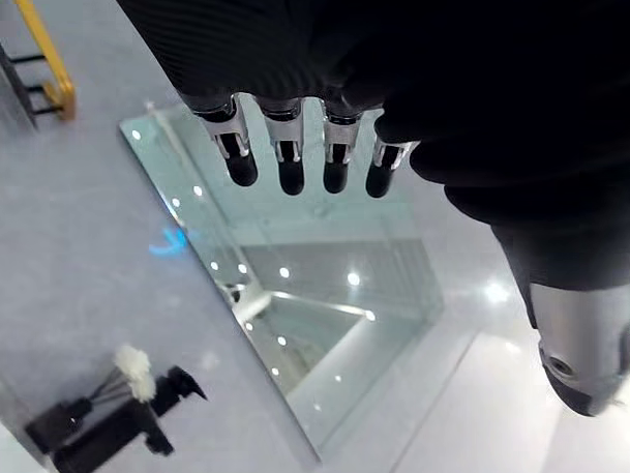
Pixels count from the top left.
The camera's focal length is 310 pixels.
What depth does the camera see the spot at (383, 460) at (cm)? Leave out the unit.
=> 79.4
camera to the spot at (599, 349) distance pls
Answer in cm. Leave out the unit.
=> 10.5
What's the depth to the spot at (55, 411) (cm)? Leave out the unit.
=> 39.3
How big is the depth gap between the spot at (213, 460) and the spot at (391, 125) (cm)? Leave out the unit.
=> 48.7
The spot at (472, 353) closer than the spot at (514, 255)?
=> no
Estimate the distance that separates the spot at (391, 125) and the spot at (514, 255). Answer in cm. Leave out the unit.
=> 4.5
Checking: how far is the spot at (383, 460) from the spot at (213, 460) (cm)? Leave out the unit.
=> 47.7
